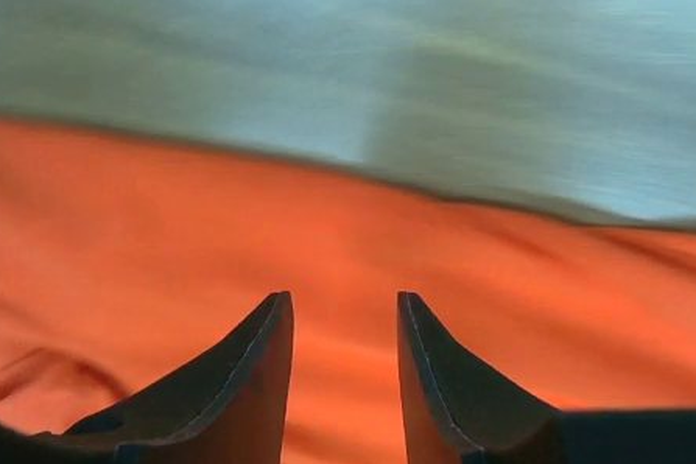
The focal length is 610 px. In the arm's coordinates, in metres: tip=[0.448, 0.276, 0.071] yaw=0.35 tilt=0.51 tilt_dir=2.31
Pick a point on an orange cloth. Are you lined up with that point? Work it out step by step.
Orange cloth: at (53, 267)
Where the gripper would land: (380, 225)
Error right in the image ≈ -0.116 m
Error up in the image ≈ -0.020 m
Image right, in the arm's axes = (cos(yaw), sin(yaw)) = (cos(0.35), sin(0.35)) = (0.939, 0.343)
Image up, in the arm's axes = (-sin(yaw), cos(yaw)) = (-0.343, 0.939)
Move = error right × image right + error up × image up = -0.116 × (0.939, 0.343) + (-0.020) × (-0.343, 0.939) = (-0.102, -0.059) m
Goal = tip + move = (0.448, 0.276) + (-0.102, -0.059) = (0.346, 0.217) m
Distance to move = √((-0.102)² + (-0.059)²) = 0.118 m
Lined up (within 0.02 m)? 0.118 ≥ 0.02, so no
